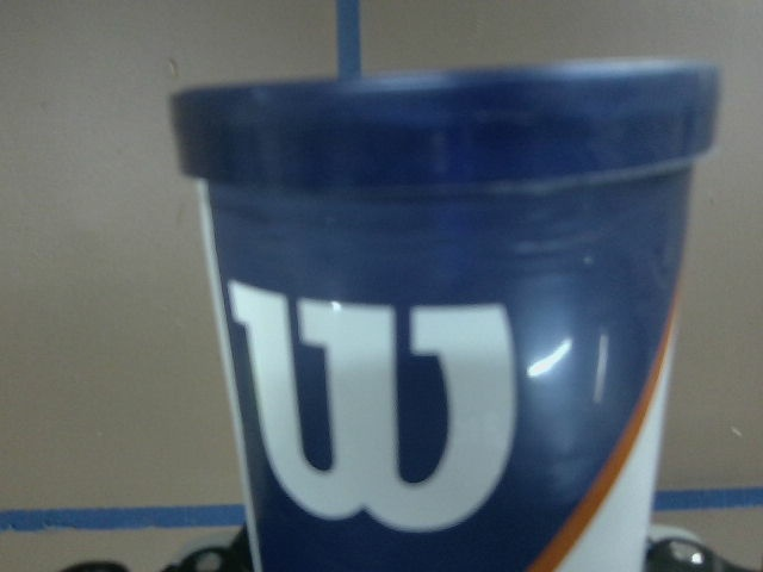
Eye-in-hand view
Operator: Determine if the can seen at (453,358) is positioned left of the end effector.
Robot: no
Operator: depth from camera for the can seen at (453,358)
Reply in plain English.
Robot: Estimated at 22.2 cm.
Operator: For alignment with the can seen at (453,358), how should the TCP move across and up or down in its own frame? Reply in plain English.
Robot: Move 1.5 cm right and 2.3 cm up.
